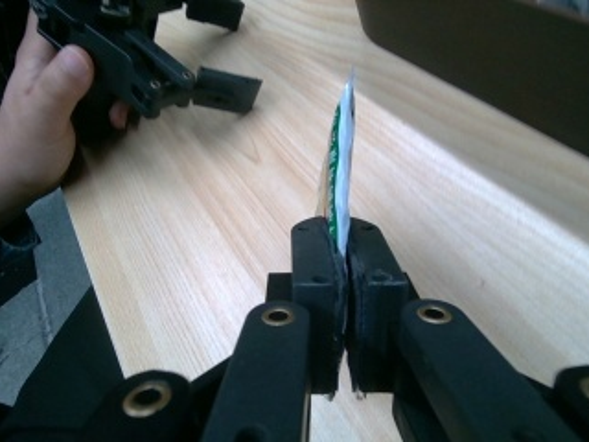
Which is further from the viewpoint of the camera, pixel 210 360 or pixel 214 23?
pixel 214 23

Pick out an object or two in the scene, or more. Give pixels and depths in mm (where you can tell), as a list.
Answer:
- small white sachet (337,166)
- wooden table (214,221): 229 mm

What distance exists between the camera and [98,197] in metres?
0.276

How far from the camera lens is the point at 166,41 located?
13.48 inches

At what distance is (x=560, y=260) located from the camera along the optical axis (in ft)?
0.508

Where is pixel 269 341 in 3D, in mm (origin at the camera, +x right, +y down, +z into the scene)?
(-4, 20, 65)

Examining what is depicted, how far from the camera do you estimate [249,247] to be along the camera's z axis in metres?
0.211

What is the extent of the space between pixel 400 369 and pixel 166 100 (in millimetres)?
193

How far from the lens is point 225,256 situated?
0.214 meters

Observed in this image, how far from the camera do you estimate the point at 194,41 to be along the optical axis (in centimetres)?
32.8

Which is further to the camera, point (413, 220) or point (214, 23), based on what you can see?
point (214, 23)

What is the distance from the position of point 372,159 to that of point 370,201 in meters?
0.026

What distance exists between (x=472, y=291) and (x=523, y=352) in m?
0.028

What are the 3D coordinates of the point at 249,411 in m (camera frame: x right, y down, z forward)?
(-0.006, 0.024, 0.051)

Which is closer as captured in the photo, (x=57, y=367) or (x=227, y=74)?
(x=227, y=74)

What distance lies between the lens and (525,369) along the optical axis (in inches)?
5.62

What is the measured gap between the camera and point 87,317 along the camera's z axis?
34.0 cm

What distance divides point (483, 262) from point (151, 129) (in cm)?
23.6
